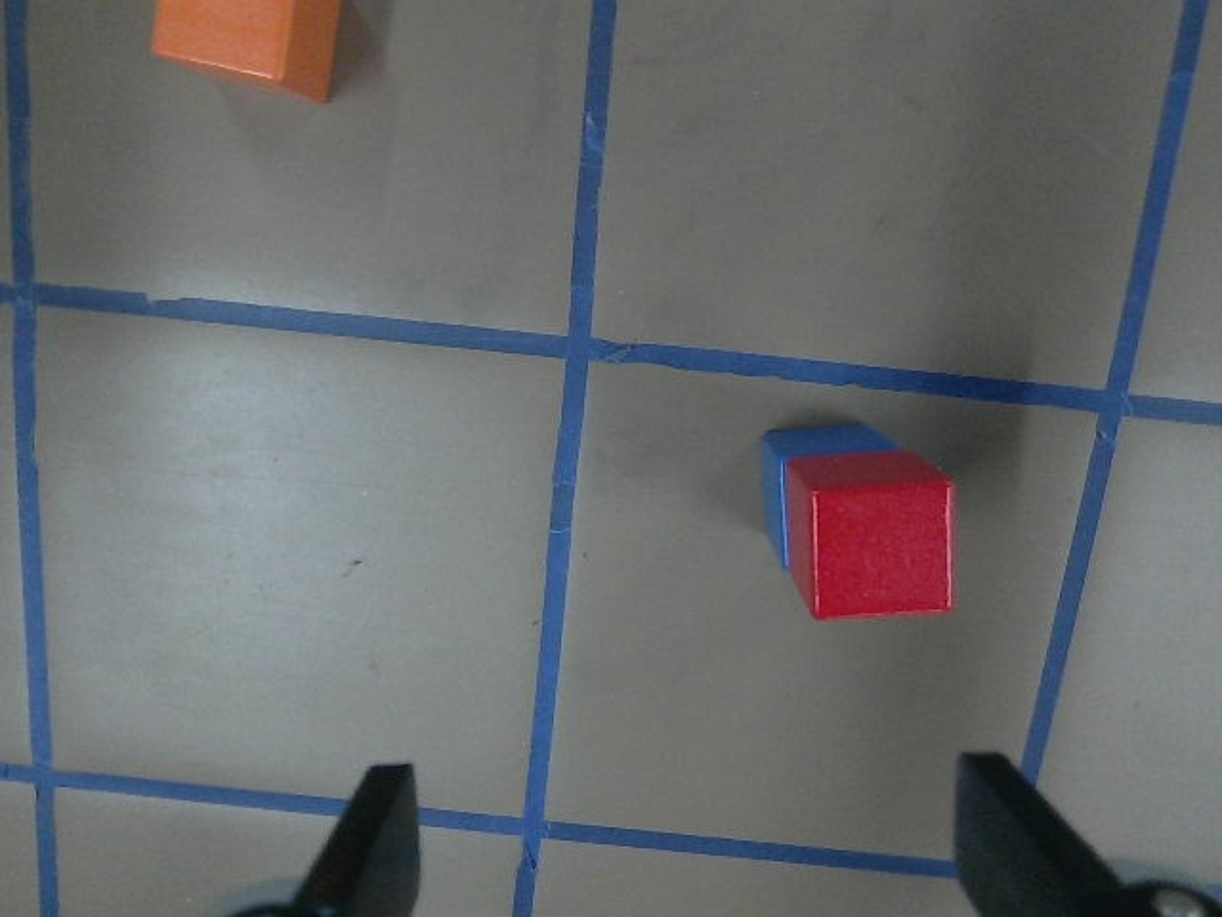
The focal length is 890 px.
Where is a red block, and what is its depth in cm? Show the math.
Location: (871, 514)
Edge pixels: (788, 538), (950, 529)
Size in the image = √((950 − 788)² + (538 − 529)²) = 162 px
Physical size ≈ 5.9 cm
Distance = focal length × physical size / size in the image = 890 × 5.9 / 162 = 32.4 cm
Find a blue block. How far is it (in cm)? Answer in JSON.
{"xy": [825, 440], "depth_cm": 37.3}
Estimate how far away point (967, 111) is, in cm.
36.7
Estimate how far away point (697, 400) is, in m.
0.394
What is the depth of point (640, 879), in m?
0.448
